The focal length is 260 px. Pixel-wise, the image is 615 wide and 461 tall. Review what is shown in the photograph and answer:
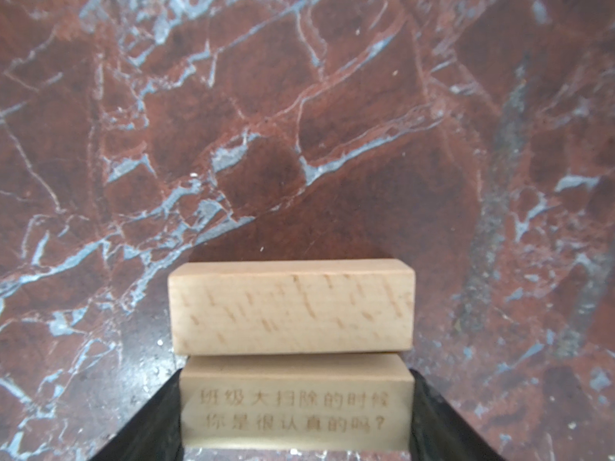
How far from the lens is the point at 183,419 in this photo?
77 millimetres

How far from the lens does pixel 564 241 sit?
0.326ft

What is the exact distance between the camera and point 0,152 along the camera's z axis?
81 millimetres

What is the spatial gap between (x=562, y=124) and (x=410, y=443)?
0.11m

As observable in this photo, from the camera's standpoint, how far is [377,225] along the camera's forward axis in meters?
0.09

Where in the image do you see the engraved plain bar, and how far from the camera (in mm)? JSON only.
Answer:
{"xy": [294, 410], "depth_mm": 77}

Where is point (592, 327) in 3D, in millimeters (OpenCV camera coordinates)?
(108, 34, 105)

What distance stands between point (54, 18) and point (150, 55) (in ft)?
0.10

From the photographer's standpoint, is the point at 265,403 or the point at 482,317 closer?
the point at 265,403

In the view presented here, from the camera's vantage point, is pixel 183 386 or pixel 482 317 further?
pixel 482 317

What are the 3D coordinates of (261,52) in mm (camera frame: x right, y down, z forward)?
(-15, -54, 84)

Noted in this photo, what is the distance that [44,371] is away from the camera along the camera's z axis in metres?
0.09

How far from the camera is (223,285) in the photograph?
77 millimetres

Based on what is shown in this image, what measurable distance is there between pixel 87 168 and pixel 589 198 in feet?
0.57

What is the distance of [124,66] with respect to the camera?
81 millimetres

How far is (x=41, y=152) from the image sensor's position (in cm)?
8.2

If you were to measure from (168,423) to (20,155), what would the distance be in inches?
3.72
